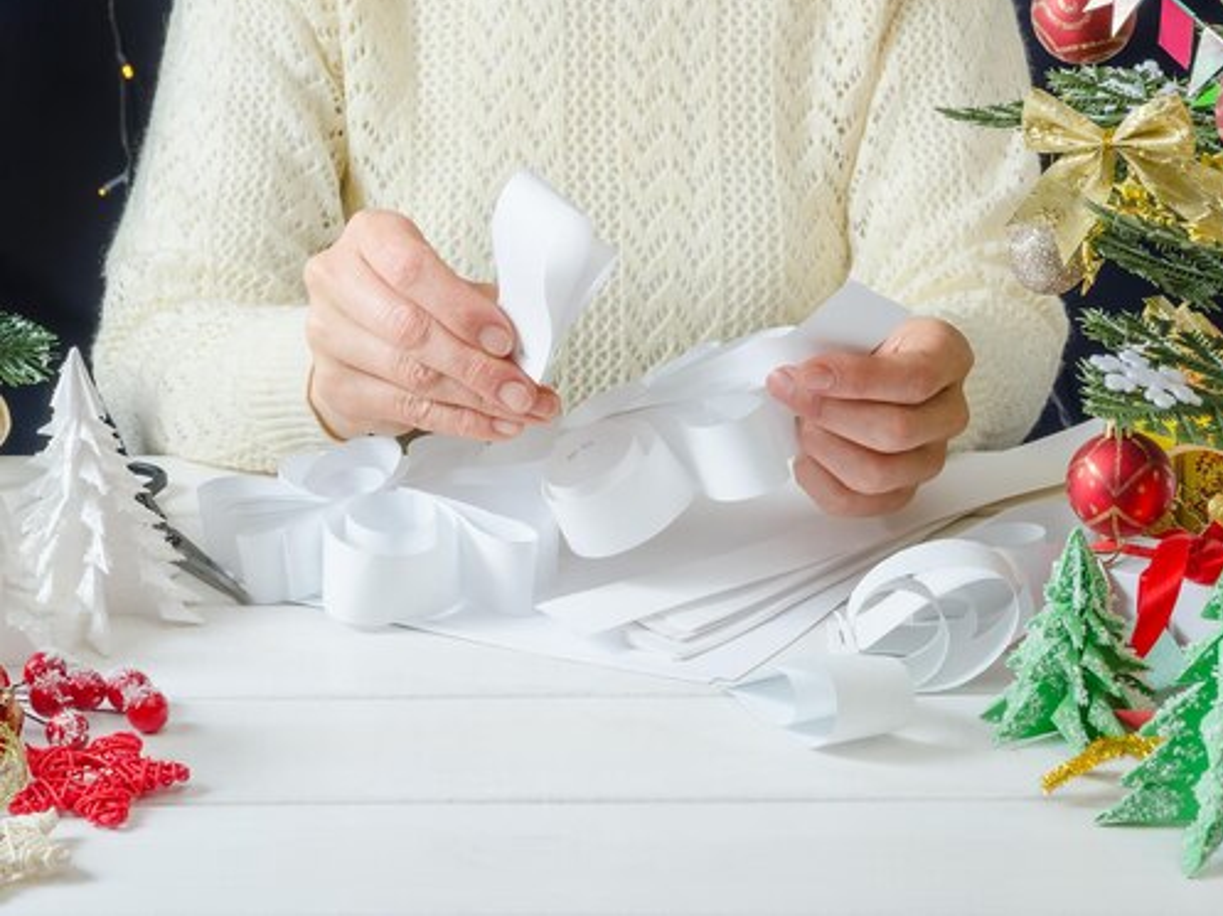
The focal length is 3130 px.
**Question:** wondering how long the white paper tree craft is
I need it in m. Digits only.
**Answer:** 0.14

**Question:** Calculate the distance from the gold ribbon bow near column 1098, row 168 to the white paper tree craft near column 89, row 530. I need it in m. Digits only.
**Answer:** 0.51

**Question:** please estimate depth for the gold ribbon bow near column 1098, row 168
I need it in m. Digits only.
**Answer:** 1.37

